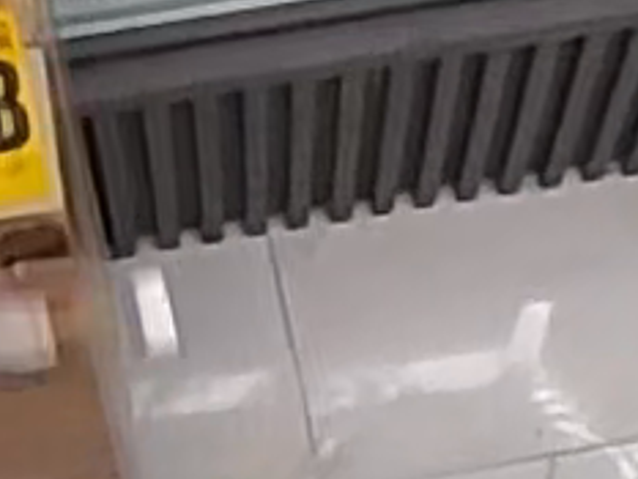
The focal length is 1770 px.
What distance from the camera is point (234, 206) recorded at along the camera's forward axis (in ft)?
5.275

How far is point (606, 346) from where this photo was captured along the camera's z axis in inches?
59.95

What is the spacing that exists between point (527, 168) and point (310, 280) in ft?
0.712

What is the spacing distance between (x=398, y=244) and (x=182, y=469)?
0.281 metres

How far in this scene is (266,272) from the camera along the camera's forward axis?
1571 millimetres

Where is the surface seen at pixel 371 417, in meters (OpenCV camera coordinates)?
(0.045, 0.152, 1.510)

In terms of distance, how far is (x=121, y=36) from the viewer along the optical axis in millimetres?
1337

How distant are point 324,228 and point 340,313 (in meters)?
0.084

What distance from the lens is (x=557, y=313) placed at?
5.044 ft

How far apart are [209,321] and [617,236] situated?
36.6 centimetres

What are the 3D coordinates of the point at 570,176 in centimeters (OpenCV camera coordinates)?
(22.3, -5.6, 157.8)

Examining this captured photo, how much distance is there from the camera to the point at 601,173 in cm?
158.0

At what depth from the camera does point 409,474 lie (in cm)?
149.0

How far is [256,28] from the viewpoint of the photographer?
1.330 metres

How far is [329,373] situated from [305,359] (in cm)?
2.6

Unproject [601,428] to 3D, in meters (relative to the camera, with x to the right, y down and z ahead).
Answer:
(0.239, 0.160, 1.494)

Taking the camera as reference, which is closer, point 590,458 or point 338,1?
point 338,1

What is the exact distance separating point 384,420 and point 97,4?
431 mm

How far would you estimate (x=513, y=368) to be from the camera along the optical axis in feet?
4.976
